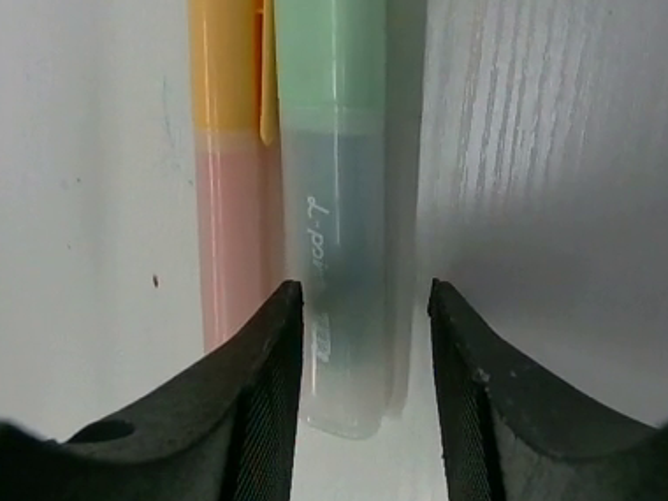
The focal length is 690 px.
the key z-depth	Not in frame
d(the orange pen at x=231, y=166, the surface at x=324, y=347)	0.046 m
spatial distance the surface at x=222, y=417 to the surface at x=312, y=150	0.074 m
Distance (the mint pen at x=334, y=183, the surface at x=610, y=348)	0.065 m
